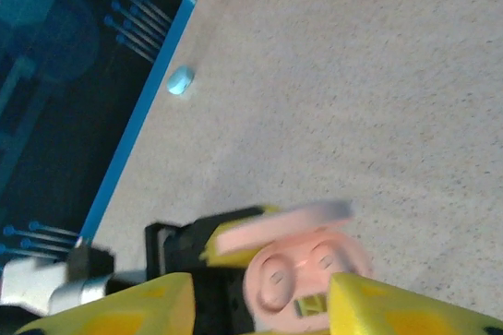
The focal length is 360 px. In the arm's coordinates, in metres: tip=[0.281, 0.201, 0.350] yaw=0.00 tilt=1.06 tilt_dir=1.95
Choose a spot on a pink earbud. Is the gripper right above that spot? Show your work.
Pink earbud: at (277, 278)
Where the gripper would land: (455, 328)
Error right in the picture ≈ -0.033 m
Error up in the picture ≈ 0.015 m
Picture right, in the arm's axes = (cos(yaw), sin(yaw)) = (cos(0.00), sin(0.00)) = (1.000, 0.000)
Picture up, in the arm's axes = (-sin(yaw), cos(yaw)) = (0.000, 1.000)
Move = error right × picture right + error up × picture up = -0.033 × (1.000, 0.000) + 0.015 × (0.000, 1.000) = (-0.033, 0.015) m
Target = tip + move = (0.281, 0.201) + (-0.033, 0.015) = (0.248, 0.216) m
Distance to move = √((-0.033)² + 0.015²) = 0.036 m
Lined up (within 0.02 m)? 0.036 ≥ 0.02, so no
